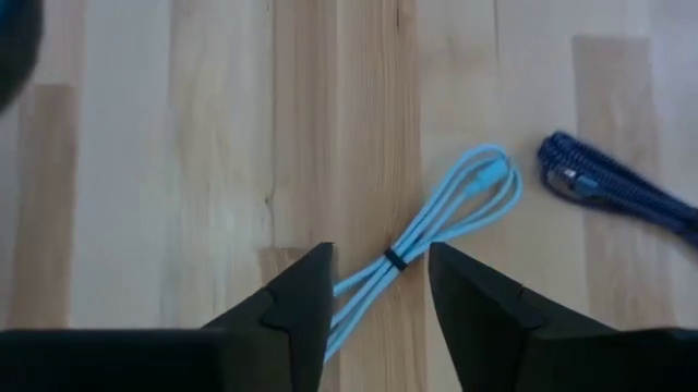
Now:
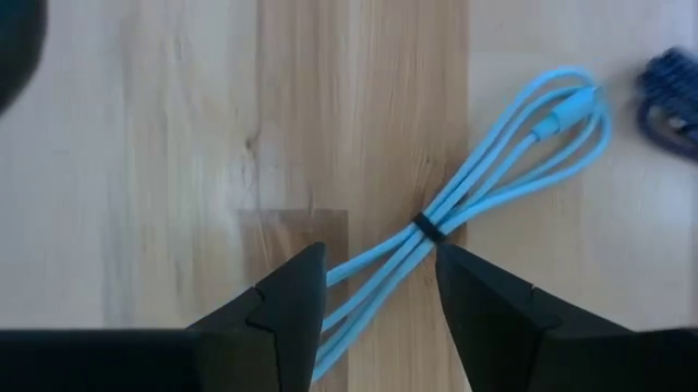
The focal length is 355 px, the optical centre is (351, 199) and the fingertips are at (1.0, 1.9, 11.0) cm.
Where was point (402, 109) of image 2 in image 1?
[375, 175]
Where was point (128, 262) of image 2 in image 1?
[177, 284]
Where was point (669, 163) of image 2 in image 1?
[567, 209]
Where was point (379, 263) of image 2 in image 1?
[360, 284]
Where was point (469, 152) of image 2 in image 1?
[423, 205]
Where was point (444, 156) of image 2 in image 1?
[405, 208]
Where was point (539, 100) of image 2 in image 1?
[469, 167]
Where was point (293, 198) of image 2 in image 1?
[298, 240]
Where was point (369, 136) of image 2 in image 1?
[352, 194]
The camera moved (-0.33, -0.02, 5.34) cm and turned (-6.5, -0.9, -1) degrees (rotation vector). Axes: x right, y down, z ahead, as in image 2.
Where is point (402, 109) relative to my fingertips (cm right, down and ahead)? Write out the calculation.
Same point in image 1: (375, 175)
Lens distortion: small
Corrected for the turn = (375, 175) rotated by (6.5, 0.9, 1) degrees = (382, 134)
Shift in y = 134 - 109 = 25 px
Pixels from centre = 134 - 199 = -65 px
Depth = (focal length × move down - pixels from centre × move ahead) / shift = (355 × (-0.02) - (-65) × 5.34) / 25 = (-7.1 - (-347.1)) / 25 = 340 / 25 = 13.6 cm
Right of the camera = (x - centre x) × depth / focal length = (402 - 351) × 13.6 / 355 = 2.0 cm
Down from the camera = (y - centre y) × depth / focal length = (109 - 199) × 13.6 / 355 = -3.4 cm
Offset = (right, down, depth) - fingertips = (2.0, -3.4, 13.6) - (1.0, 1.9, 11.0) = (1.0, -5.3, 2.6) cm
Would the fingertips close on that exact spot? no
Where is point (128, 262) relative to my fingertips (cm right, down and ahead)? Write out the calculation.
Same point in image 1: (177, 284)
Lens distortion: small
Corrected for the turn = (177, 284) rotated by (6.5, 0.9, 1) degrees = (186, 239)
Shift in x = 186 - 128 = 58 px
Pixels from centre = 186 - 351 = -165 px
Depth = (focal length × move right - pixels from centre × move ahead) / shift = (355 × (-0.33) - (-165) × 5.34) / 58 = (-117.15 - (-881.1)) / 58 = 763.95 / 58 = 13.2 cm
Right of the camera = (x - centre x) × depth / focal length = (128 - 351) × 13.2 / 355 = -8.3 cm
Down from the camera = (y - centre y) × depth / focal length = (262 - 199) × 13.2 / 355 = 2.3 cm
Offset = (right, down, depth) - fingertips = (-8.3, 2.3, 13.2) - (1.0, 1.9, 11.0) = (-9.3, 0.4, 2.2) cm
Would the fingertips close on that exact spot? no
